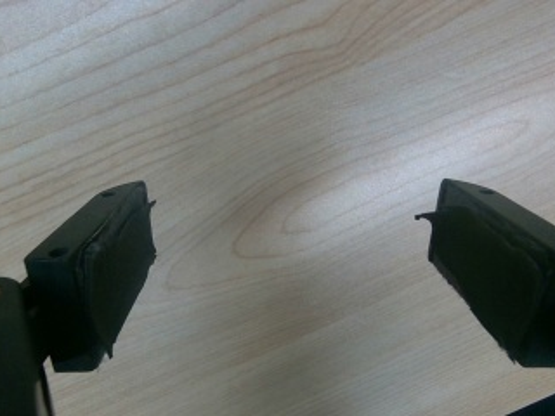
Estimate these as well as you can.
**Question:** Say whether point (399, 252) is located less than 8 cm from the camera that shot this.
**Answer:** No

**Question:** Which would the camera see as farther away: point (2, 39) or point (113, 399)?
**Answer:** Point (113, 399)

**Question:** How much distance separates the camera from point (384, 146)?
**Answer:** 14.7 cm

**Question:** How far away from the viewer does point (354, 253) sit?
**Answer:** 15.5 cm

**Question:** I want to know how far point (63, 399) is from the camera.
**Answer:** 15.4 cm

